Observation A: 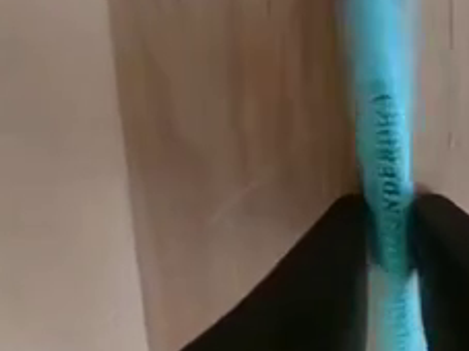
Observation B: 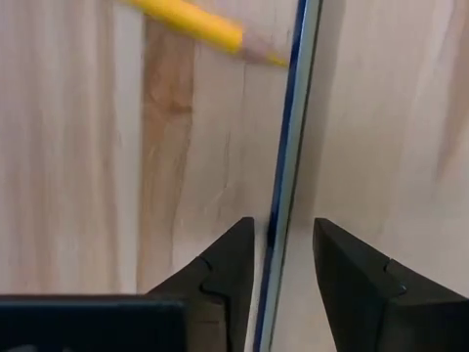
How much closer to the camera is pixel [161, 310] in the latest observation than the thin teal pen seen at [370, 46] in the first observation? 2.5 inches
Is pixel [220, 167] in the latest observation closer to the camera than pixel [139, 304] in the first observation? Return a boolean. true
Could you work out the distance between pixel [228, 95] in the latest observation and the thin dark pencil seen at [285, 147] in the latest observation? roughly 1.0 inches
